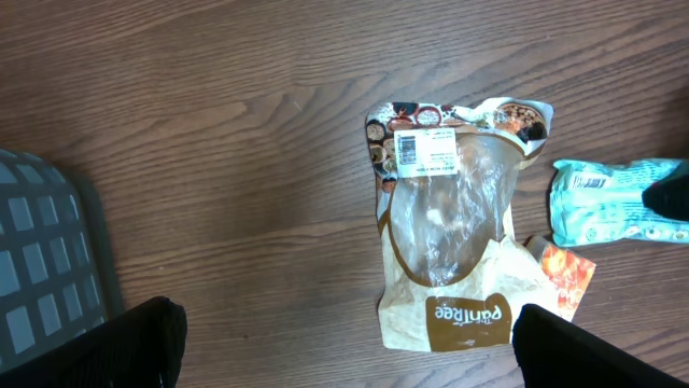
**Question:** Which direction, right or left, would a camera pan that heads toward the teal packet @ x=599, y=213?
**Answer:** right

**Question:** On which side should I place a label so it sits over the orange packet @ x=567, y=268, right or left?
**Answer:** right

